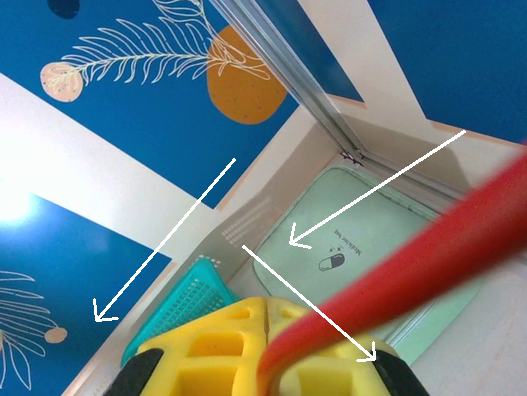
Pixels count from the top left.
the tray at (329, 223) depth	0.461 m
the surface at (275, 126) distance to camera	0.592 m
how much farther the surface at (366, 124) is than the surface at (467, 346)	0.191 m
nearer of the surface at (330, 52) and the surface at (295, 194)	the surface at (330, 52)
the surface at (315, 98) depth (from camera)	0.575 m
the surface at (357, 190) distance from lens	0.458 m
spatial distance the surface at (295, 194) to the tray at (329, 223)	0.228 m
